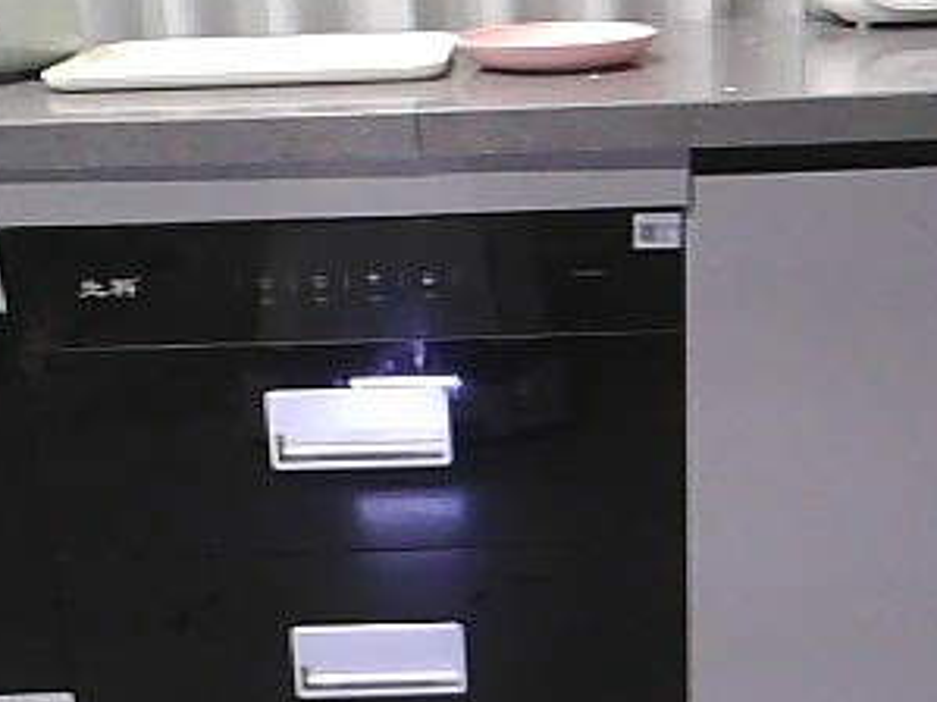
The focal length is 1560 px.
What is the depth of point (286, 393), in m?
1.37
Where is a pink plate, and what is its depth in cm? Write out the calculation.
Pixel: (625, 42)
Endpoints: (459, 47), (643, 47)
Size in pixels = 643 - 459 = 184 px
Physical size ≈ 18.4 cm
Depth = focal length × physical size / size in pixels = 1560 × 18.4 / 184 = 156.0 cm
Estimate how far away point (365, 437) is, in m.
1.38
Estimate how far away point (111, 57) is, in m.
1.55
